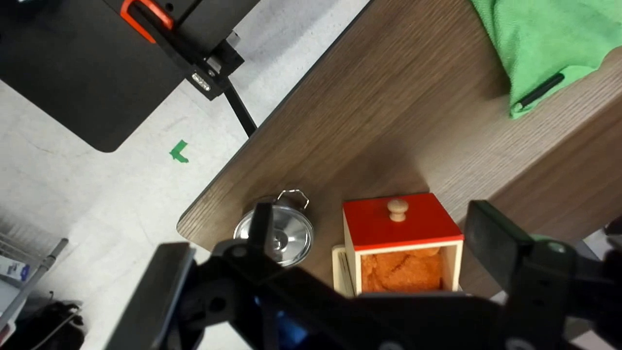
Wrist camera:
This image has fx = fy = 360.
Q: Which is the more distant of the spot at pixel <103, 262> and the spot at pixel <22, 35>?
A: spot at pixel <103, 262>
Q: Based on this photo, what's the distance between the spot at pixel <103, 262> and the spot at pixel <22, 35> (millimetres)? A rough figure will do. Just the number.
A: 1317
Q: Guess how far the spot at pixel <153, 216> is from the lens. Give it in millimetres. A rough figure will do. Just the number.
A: 1365
